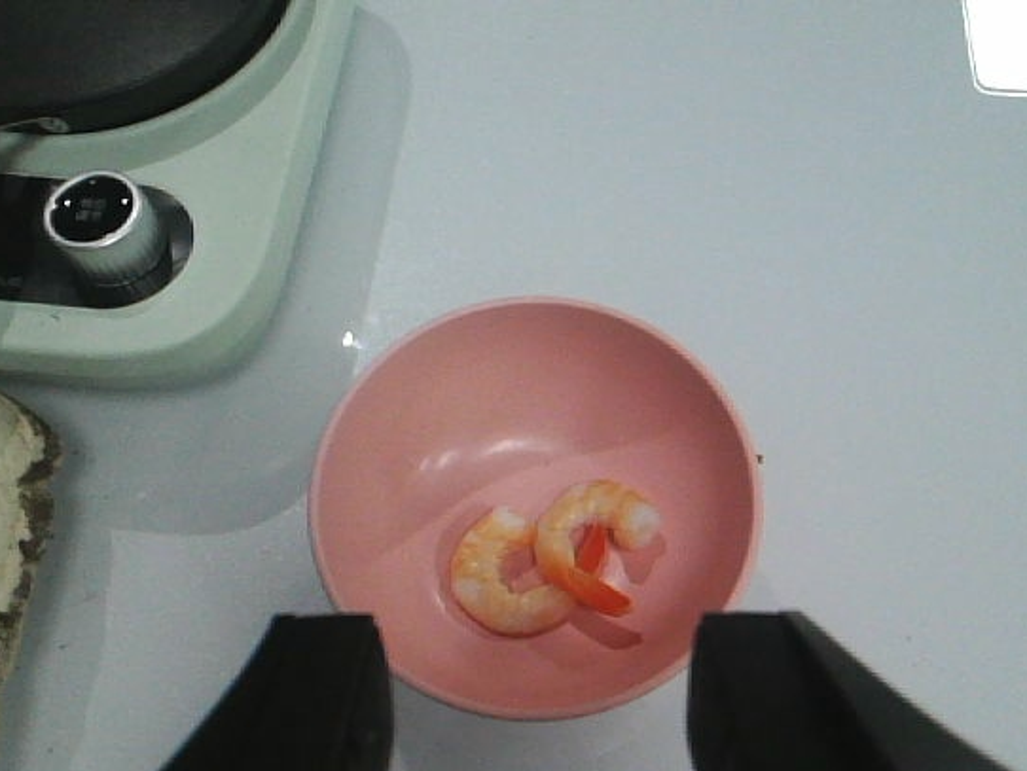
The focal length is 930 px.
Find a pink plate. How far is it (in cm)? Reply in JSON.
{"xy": [516, 398], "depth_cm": 33.3}
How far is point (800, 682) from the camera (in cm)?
9.3
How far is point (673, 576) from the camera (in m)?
0.310
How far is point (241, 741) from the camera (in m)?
0.086
